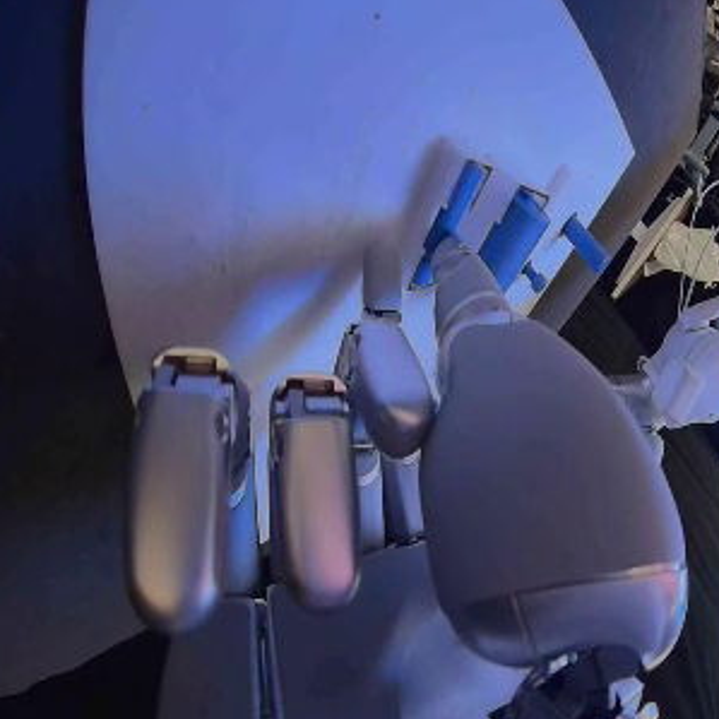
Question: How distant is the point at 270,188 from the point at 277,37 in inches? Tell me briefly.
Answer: About 1.3 inches.

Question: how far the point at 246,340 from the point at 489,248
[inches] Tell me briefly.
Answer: Around 4.4 inches, point to point.

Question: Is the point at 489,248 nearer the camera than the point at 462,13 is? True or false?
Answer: False.

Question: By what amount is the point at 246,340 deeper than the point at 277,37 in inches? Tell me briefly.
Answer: I'd say 2.4 inches.

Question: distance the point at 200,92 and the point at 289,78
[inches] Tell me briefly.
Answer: The distance is about 0.8 inches.

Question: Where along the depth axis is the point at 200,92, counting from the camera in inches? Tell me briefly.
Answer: I'd estimate 2.4 inches.

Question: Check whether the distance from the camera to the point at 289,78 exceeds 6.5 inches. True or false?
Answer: False.

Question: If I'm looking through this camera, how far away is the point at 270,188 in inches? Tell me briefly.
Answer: The depth is 3.5 inches.

